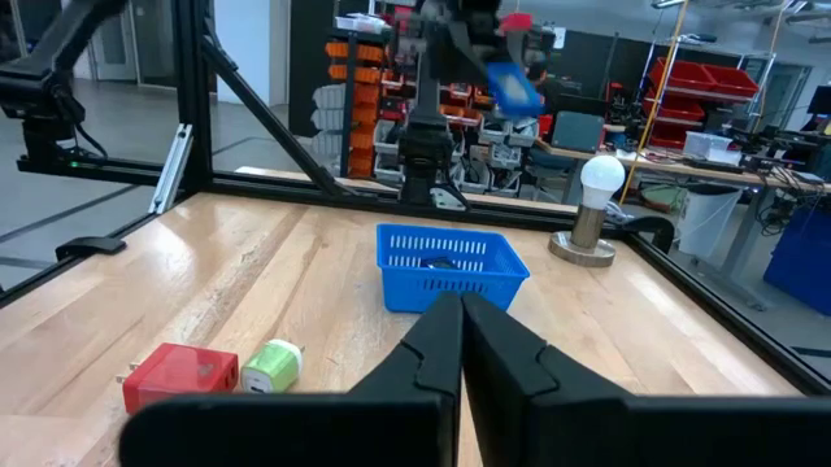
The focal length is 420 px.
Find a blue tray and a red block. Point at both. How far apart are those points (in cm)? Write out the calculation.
Blue tray: at (413, 241), depth ≈ 50.7 cm
Red block: at (179, 370), depth ≈ 28.2 cm
Difference in the image plane ≈ 17.6 cm
Depth difference = 50.7 - 28.2 = 22.5 cm
Straight-line distance = √(difference in the image plane² + depth difference²) = √(17.6² + 22.5²) = 28.6 cm
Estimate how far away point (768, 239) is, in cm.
317.1
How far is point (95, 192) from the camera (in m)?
2.811
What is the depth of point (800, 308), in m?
2.508
